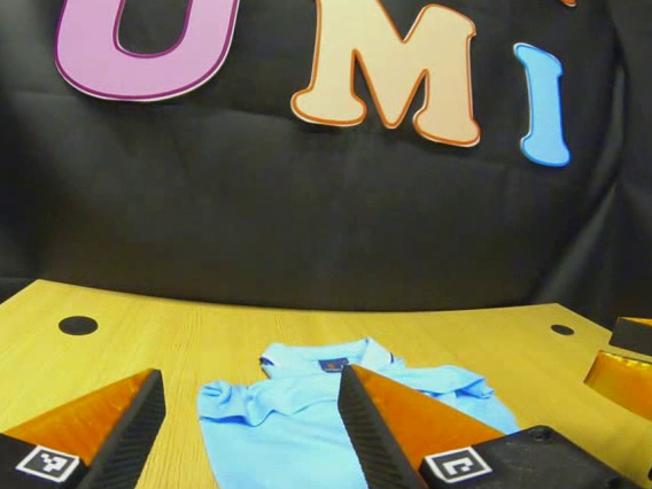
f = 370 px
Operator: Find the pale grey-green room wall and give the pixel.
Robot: The camera can't see the pale grey-green room wall from here.
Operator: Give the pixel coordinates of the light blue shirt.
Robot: (285, 451)
